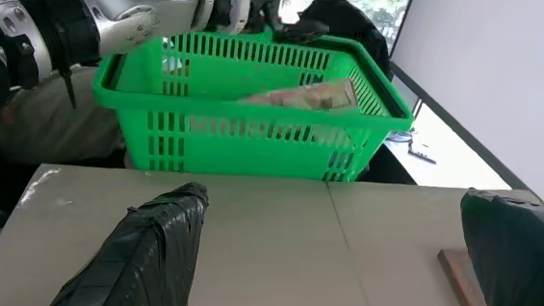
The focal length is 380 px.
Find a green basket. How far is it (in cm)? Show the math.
Pixel: (235, 134)
Edge pixels: (96, 97), (410, 112)
Apparent span = √((410 - 96)² + (112 - 97)²) = 314 px
Actual span ≈ 39.6 cm
Distance = focal length · actual span / apparent span = 380 · 39.6 / 314 = 47.9 cm
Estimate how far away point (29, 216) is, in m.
0.398
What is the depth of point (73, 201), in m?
0.422
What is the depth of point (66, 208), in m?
0.414
